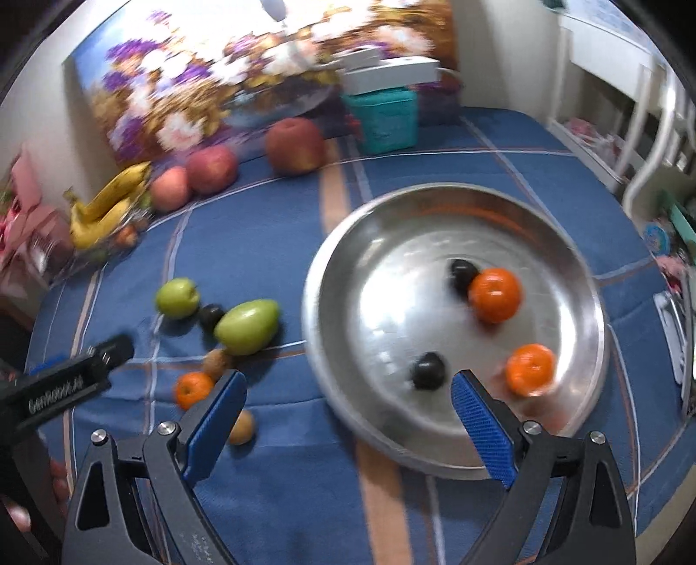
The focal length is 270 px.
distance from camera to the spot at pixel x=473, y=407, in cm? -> 8.7 cm
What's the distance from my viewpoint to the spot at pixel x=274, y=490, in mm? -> 146 mm
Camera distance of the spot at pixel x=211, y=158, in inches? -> 11.3 in
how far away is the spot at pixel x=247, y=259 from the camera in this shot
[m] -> 0.246 m
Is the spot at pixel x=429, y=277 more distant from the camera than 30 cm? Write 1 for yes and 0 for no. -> 0
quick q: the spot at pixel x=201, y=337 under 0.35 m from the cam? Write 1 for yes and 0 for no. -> 1
